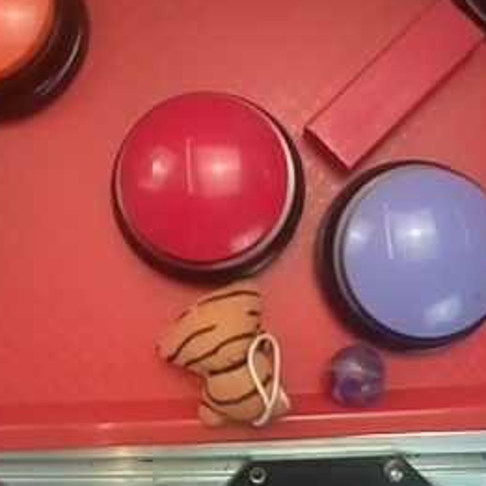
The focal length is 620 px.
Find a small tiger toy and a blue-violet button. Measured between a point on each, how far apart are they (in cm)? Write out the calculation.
Small tiger toy: pixel (222, 351), depth ≈ 26.5 cm
Blue-violet button: pixel (416, 254), depth ≈ 26.5 cm
Difference across the image ≈ 9.3 cm
Depth difference = 26.5 - 26.5 = 0.0 cm
Straight-line distance = √(difference across the image² + depth difference²) = √(9.3² + 0.0²) = 9.3 cm
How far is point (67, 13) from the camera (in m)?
0.279
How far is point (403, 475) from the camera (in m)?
0.276
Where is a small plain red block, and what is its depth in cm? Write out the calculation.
Pixel: (395, 82)
Edge pixels: (327, 149), (465, 15)
Span in pixels = √((465 - 327)² + (149 - 15)²) = 192 px
Actual span ≈ 9.1 cm
Distance from the camera = focal length × actual span / span in pixels = 620 × 9.1 / 192 = 29.4 cm
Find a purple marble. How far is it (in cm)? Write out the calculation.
Pixel: (354, 373)
Edge pixels: (356, 345), (356, 406)
Span in pixels = 406 - 345 = 61 px
Actual span ≈ 2.8 cm
Distance from the camera = focal length × actual span / span in pixels = 620 × 2.8 / 61 = 28.5 cm
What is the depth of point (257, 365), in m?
0.263
